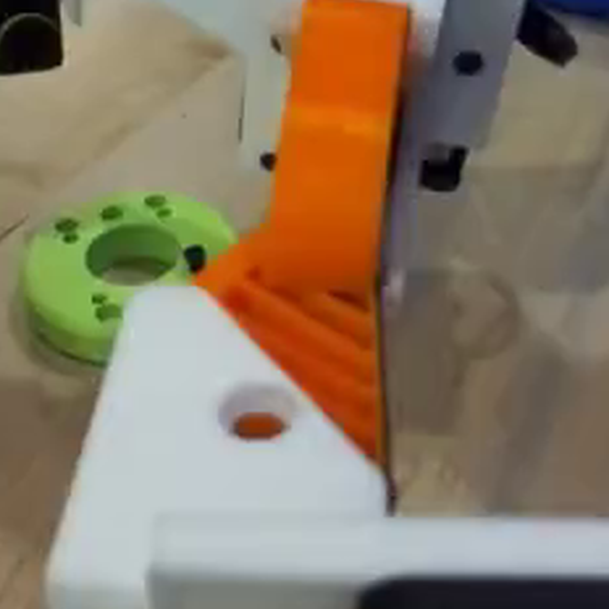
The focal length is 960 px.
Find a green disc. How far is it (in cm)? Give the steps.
Pixel: (143, 237)
Edges: (35, 331), (179, 197)
Span in pixels = √((179 - 35)² + (331 - 197)²) = 197 px
Actual span ≈ 8.3 cm
Depth = focal length · actual span / span in pixels = 960 · 8.3 / 197 = 40.4 cm
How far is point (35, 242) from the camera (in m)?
0.393
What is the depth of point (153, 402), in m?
0.159
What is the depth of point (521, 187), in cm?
47.7
